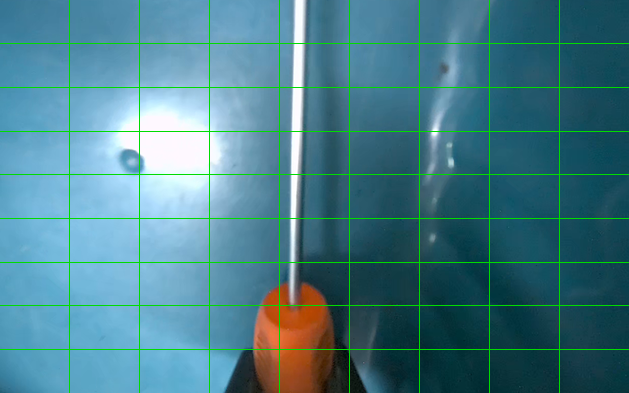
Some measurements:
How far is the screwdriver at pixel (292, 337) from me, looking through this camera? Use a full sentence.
The screwdriver at pixel (292, 337) lies at roughly 7.0 cm from the camera.
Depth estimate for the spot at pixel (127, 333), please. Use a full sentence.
In camera coordinates, the spot at pixel (127, 333) has a depth of 9.5 cm.
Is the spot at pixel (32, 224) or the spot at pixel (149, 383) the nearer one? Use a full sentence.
Comparing how far the spot at pixel (32, 224) and the spot at pixel (149, 383) are from the camera, the nearer is the spot at pixel (32, 224).
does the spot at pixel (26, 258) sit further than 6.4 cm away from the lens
Yep.
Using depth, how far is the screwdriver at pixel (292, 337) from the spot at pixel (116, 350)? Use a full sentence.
The screwdriver at pixel (292, 337) and the spot at pixel (116, 350) sit about 6.1 cm from each other.
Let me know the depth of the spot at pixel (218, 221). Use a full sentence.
The camera's distance to the spot at pixel (218, 221) comes out to 8.3 cm.
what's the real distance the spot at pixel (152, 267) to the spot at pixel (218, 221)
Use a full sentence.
The distance separating the spot at pixel (152, 267) and the spot at pixel (218, 221) is roughly 2.3 cm.
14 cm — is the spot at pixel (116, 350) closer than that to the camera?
Yep.
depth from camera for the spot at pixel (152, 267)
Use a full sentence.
In this image, the depth of the spot at pixel (152, 267) is roughly 8.7 cm.
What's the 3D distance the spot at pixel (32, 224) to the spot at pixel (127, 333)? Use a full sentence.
Going straight from the spot at pixel (32, 224) to the spot at pixel (127, 333) covers 3.7 cm.
